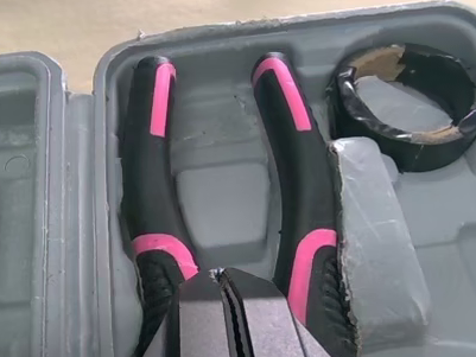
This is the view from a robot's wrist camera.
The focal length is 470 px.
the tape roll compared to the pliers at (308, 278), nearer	the pliers
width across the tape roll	4 cm
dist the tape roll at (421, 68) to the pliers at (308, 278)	9 cm
